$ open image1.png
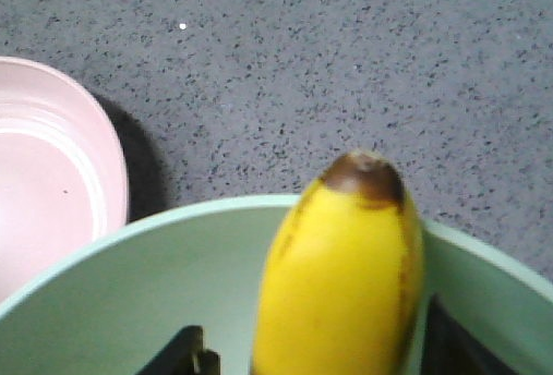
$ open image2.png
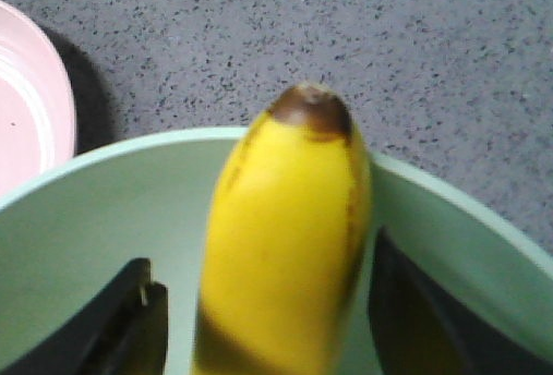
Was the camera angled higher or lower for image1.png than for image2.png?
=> Higher
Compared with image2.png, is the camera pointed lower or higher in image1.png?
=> Higher
